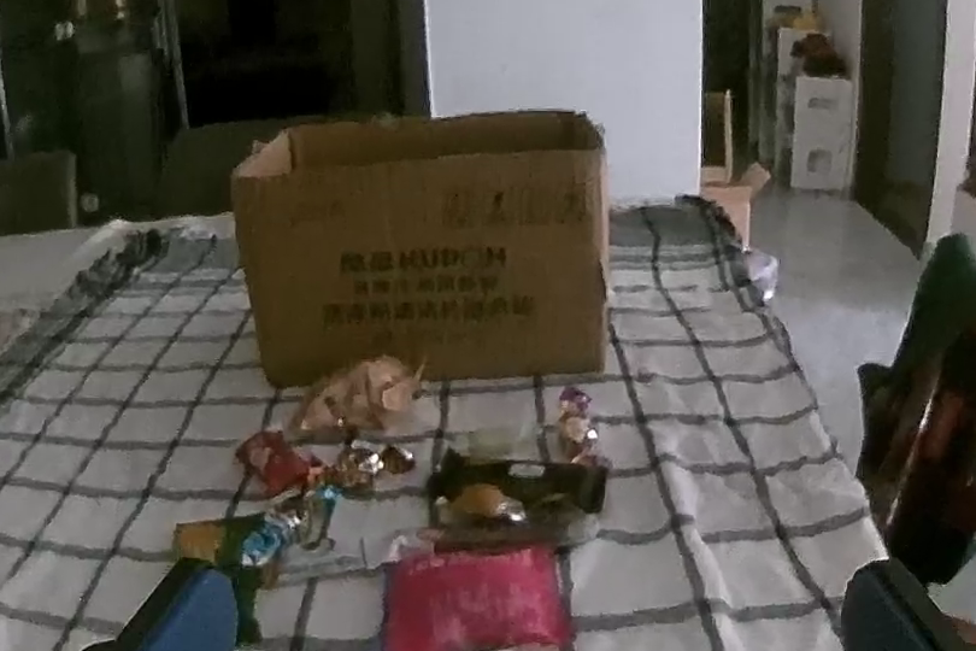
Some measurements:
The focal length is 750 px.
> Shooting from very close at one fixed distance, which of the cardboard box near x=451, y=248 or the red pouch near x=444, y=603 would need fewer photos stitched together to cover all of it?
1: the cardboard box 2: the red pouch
2
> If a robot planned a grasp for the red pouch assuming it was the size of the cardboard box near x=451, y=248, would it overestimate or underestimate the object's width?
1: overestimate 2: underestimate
1
